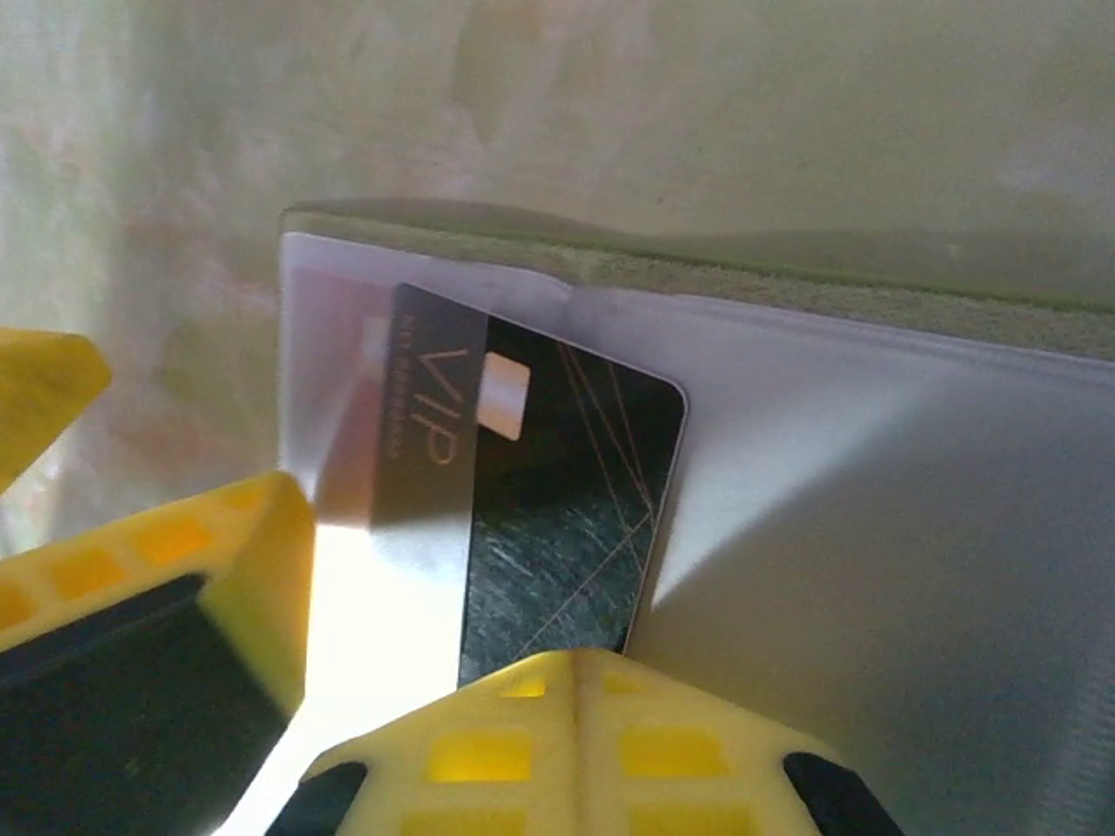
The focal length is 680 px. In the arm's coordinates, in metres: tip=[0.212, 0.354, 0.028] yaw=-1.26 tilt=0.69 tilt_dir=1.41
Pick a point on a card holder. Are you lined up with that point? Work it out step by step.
Card holder: at (730, 279)
Spot straight below the gripper: (622, 649)
Gap right in the picture ≈ 0.016 m
Gap up in the picture ≈ 0.055 m
Picture right, in the arm's axes = (cos(yaw), sin(yaw)) = (cos(-1.26), sin(-1.26)) = (0.306, -0.952)
Picture up, in the arm's axes = (-sin(yaw), cos(yaw)) = (0.952, 0.306)
Move = gap right * picture right + gap up * picture up = 0.016 * (0.306, -0.952) + 0.055 * (0.952, 0.306) = (0.057, 0.002) m
Target = tip + move = (0.212, 0.354) + (0.057, 0.002) = (0.269, 0.356) m
Distance to move = sqrt(0.057^2 + 0.002^2) = 0.057 m
Lined up (within 0.02 m)? 0.057 >= 0.02, so no
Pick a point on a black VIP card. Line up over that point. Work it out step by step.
Black VIP card: at (558, 471)
Spot straight below the gripper: (622, 649)
Gap right in the picture ≈ -0.010 m
Gap up in the picture ≈ 0.026 m
Picture right, in the arm's axes = (cos(yaw), sin(yaw)) = (cos(-1.26), sin(-1.26)) = (0.306, -0.952)
Picture up, in the arm's axes = (-sin(yaw), cos(yaw)) = (0.952, 0.306)
Move = gap right * picture right + gap up * picture up = -0.010 * (0.306, -0.952) + 0.026 * (0.952, 0.306) = (0.022, 0.017) m
Target = tip + move = (0.212, 0.354) + (0.022, 0.017) = (0.234, 0.371) m
Distance to move = sqrt(0.022^2 + 0.017^2) = 0.028 m
Lined up before moving (within 0.02 m)? 0.028 >= 0.02, so no
